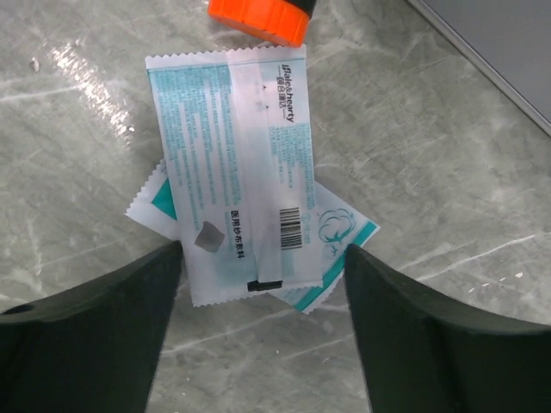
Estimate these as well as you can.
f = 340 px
> What length does the gauze sachet seen at (232, 107) have? Reply in plain English.
It's 0.104 m long.
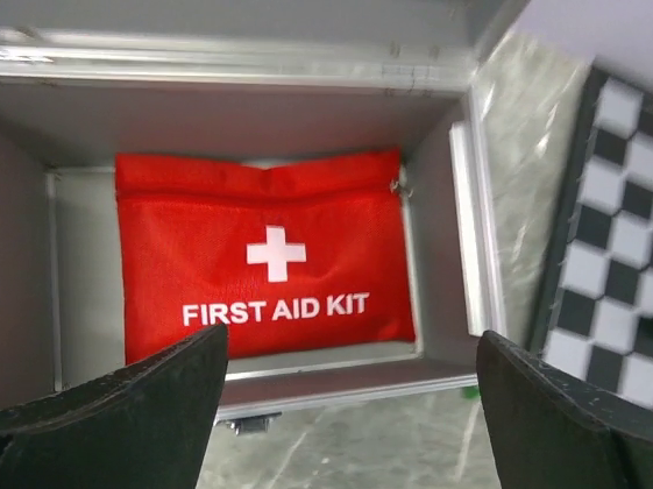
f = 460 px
> What length does the red pouch have? Reply in plain English.
It's 0.177 m long.
